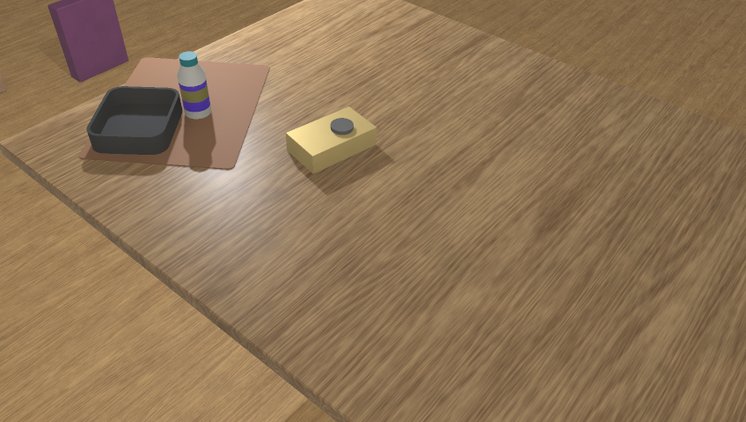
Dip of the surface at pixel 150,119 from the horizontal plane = 0 degrees
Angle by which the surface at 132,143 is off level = 90 degrees
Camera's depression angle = 43 degrees
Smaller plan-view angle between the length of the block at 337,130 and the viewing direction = 49 degrees
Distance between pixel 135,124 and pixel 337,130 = 0.365 meters
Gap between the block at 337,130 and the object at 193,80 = 0.178 meters
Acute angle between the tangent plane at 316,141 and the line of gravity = 90 degrees
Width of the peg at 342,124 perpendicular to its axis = 0.039 meters
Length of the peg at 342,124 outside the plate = 0.007 meters
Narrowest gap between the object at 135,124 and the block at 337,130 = 0.201 meters
